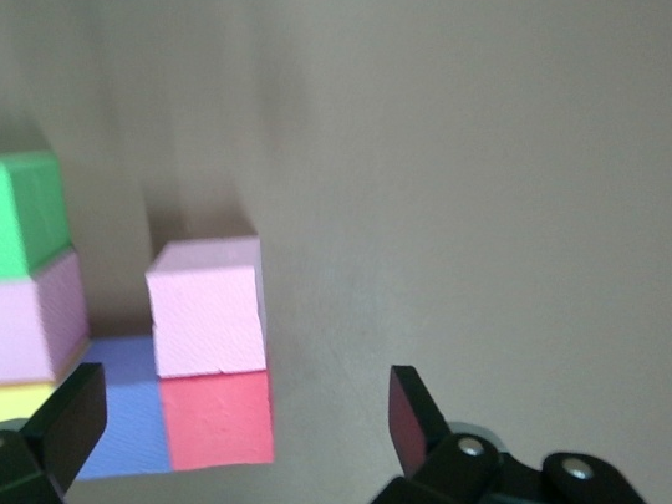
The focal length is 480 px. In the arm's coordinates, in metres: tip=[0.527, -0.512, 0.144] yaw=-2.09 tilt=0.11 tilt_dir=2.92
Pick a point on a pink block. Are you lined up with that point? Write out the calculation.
Pink block: at (205, 283)
Where the gripper would land: (251, 303)
Error right in the image ≈ -0.023 m
Error up in the image ≈ 0.011 m
Image right, in the arm's axes = (cos(yaw), sin(yaw)) = (cos(-2.09), sin(-2.09)) = (-0.496, -0.868)
Image up, in the arm's axes = (-sin(yaw), cos(yaw)) = (0.868, -0.496)
Move = error right * image right + error up * image up = -0.023 * (-0.496, -0.868) + 0.011 * (0.868, -0.496) = (0.021, 0.015) m
New position = tip + move = (0.527, -0.512) + (0.021, 0.015) = (0.548, -0.497) m
Length of the move = sqrt(0.021^2 + 0.015^2) = 0.026 m
Lined up (within 0.02 m)? 0.026 >= 0.02, so no
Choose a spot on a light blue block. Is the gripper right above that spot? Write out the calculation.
Light blue block: at (131, 448)
Where the gripper would land: (251, 303)
Error right in the image ≈ -0.070 m
Error up in the image ≈ -0.089 m
Image right, in the arm's axes = (cos(yaw), sin(yaw)) = (cos(-2.09), sin(-2.09)) = (-0.496, -0.868)
Image up, in the arm's axes = (-sin(yaw), cos(yaw)) = (0.868, -0.496)
Move = error right * image right + error up * image up = -0.070 * (-0.496, -0.868) + (-0.089) * (0.868, -0.496) = (-0.043, 0.105) m
New position = tip + move = (0.527, -0.512) + (-0.043, 0.105) = (0.484, -0.407) m
Length of the move = sqrt((-0.043)^2 + 0.105^2) = 0.113 m
Lined up (within 0.02 m)? 0.113 >= 0.02, so no
